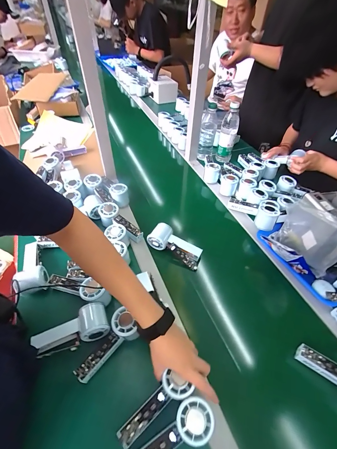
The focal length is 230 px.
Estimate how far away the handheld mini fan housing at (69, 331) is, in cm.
46.6
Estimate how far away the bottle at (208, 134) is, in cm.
91.1
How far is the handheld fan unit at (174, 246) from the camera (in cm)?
62.3
